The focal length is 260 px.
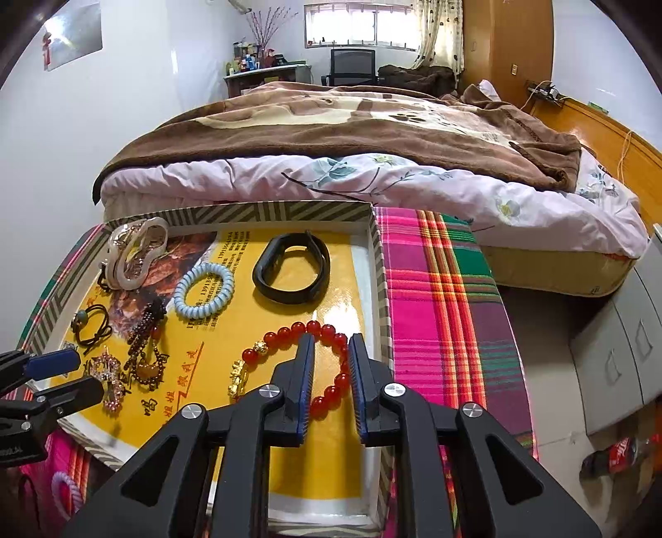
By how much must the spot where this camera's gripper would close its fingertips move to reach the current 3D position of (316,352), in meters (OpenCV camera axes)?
(-0.009, 0.011, 0.027)

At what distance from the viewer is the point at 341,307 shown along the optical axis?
179 mm

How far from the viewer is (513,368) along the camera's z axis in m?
0.138

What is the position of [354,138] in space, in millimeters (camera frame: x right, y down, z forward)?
(64, -349, 568)

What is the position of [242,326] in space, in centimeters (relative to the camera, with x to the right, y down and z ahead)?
(-6.0, 3.4, 16.8)

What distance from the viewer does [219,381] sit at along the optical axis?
0.141 meters

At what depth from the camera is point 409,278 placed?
19.9 centimetres

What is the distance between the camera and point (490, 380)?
0.135m

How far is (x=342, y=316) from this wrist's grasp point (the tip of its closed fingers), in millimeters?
47

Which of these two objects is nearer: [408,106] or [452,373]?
[452,373]

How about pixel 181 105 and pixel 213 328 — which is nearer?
pixel 213 328

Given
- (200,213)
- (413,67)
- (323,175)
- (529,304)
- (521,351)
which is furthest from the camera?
(413,67)

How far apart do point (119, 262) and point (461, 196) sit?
1.711 ft

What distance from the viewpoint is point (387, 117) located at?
0.773 metres

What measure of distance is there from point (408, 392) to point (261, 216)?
0.199 metres

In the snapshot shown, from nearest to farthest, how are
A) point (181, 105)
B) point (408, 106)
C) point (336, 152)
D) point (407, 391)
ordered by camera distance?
point (407, 391)
point (336, 152)
point (408, 106)
point (181, 105)

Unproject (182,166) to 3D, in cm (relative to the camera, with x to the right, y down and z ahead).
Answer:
(-36.3, -27.7, 51.1)

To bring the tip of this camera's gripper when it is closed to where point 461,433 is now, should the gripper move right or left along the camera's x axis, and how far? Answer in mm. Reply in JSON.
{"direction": "right", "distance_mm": 39}

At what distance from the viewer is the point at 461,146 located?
1.972 feet

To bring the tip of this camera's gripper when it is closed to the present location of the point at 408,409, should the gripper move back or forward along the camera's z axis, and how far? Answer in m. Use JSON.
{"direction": "back", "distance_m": 0.061}

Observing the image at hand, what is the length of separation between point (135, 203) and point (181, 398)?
680mm

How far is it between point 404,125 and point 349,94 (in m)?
0.715

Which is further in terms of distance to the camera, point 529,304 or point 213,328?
point 529,304

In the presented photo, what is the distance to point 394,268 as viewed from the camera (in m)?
0.206

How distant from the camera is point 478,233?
1.451 feet

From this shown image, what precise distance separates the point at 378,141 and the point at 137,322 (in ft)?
1.979

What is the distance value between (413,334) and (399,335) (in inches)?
0.40
